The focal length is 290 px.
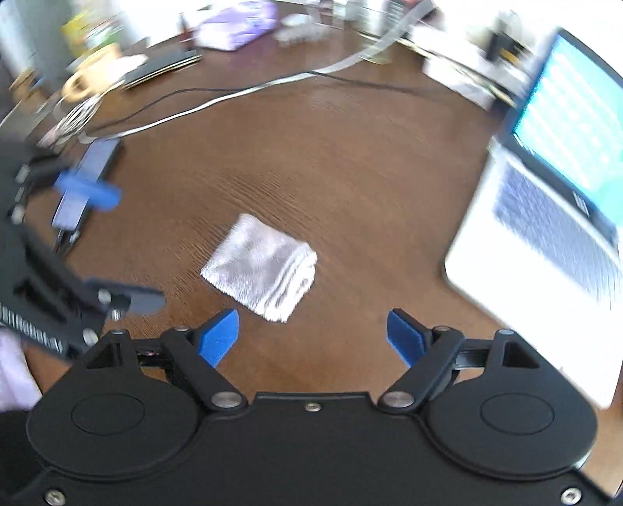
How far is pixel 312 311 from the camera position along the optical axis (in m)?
0.262

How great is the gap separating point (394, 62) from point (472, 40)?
0.631 ft

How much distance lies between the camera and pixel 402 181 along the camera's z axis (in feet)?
1.045

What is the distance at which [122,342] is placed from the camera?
73 mm

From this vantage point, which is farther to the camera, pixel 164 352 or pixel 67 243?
pixel 67 243

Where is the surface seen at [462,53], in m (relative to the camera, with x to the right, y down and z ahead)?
(0.269, -0.348, 0.376)

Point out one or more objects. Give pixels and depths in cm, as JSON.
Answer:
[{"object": "phone", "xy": [98, 157], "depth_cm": 34.0}]

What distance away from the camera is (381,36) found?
418 mm

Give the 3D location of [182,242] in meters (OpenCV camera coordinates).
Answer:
(-0.139, -0.008, 0.294)

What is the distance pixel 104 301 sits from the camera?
139mm

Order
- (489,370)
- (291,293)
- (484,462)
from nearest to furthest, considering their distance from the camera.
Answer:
(484,462) → (489,370) → (291,293)

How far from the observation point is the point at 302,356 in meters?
0.244

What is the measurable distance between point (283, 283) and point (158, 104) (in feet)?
1.277

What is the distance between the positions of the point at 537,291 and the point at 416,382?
368 mm

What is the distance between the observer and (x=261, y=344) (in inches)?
9.86

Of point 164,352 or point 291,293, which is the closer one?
point 164,352

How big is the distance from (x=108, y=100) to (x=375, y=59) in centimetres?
53.7

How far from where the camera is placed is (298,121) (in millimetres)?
364
